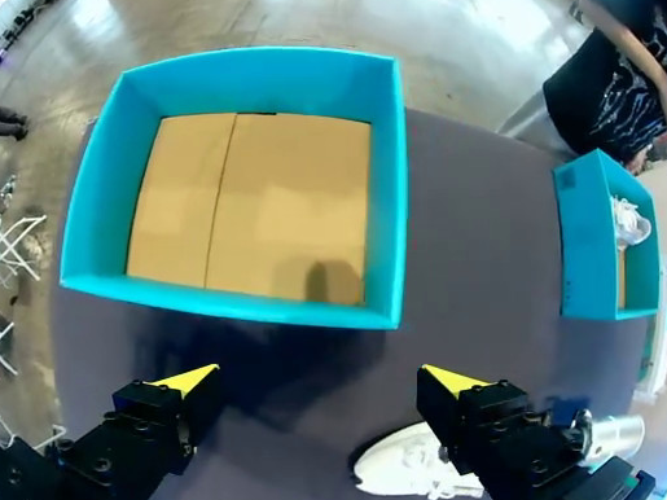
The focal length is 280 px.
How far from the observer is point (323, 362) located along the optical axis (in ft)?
1.132

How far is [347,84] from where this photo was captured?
12.25 inches

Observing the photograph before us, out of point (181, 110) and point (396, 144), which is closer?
point (396, 144)

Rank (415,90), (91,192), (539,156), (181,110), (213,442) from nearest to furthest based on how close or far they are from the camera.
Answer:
(91,192)
(213,442)
(181,110)
(539,156)
(415,90)

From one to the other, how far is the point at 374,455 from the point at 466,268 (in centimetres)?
30.1

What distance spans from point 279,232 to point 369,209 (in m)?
0.123

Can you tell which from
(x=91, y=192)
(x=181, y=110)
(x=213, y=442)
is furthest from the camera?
(x=181, y=110)

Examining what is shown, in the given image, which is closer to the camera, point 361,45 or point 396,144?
point 396,144

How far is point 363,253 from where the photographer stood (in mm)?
365

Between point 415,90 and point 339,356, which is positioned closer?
point 339,356

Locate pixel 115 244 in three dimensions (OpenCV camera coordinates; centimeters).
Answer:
(-31.2, -1.4, 30.4)

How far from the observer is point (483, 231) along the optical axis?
0.391m

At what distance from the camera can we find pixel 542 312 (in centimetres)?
38.4

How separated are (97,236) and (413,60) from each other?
5.953 ft

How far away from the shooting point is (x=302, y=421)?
1.082ft

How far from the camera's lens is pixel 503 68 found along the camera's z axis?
1.463 meters

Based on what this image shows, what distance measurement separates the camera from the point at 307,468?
31.8 cm

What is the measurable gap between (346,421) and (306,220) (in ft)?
0.948

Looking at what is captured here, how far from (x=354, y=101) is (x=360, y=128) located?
0.052 m

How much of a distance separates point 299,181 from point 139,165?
0.863 ft

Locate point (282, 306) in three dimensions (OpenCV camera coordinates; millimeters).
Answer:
(-50, 56, 265)

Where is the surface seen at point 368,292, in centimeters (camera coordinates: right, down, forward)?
(4.3, 5.1, 33.3)

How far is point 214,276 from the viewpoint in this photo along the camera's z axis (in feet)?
1.129
